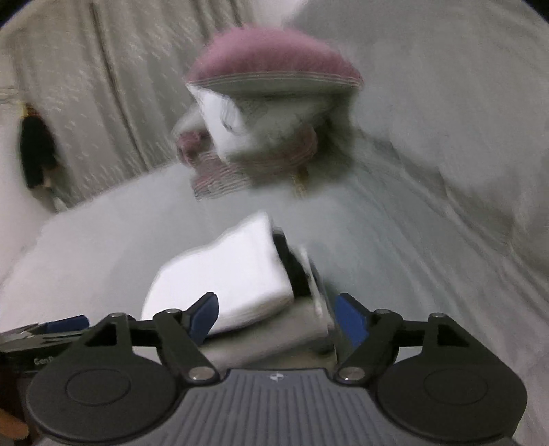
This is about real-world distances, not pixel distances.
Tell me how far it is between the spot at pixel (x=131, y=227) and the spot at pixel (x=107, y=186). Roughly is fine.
173 cm
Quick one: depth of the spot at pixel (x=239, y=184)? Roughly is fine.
79 cm
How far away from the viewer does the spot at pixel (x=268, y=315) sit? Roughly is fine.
25 cm
